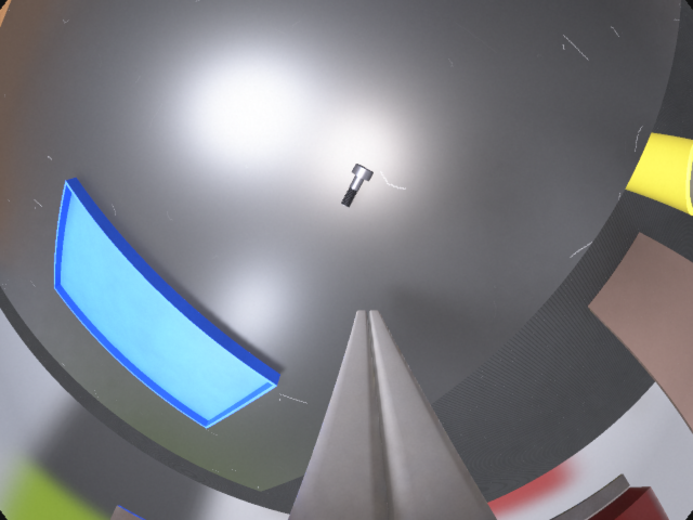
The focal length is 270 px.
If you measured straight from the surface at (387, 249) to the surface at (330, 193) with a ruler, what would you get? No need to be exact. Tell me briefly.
Around 5 centimeters, point to point.
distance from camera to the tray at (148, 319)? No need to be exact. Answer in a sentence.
The depth is 20 centimeters.
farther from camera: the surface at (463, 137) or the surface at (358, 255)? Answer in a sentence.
The surface at (358, 255), it's more distant.
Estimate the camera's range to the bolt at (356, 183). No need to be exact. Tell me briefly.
Looks like 14 centimeters.
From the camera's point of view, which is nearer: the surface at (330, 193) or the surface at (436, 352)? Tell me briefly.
The surface at (330, 193), I think.
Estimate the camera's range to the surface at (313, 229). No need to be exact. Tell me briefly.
Maybe 16 centimeters.
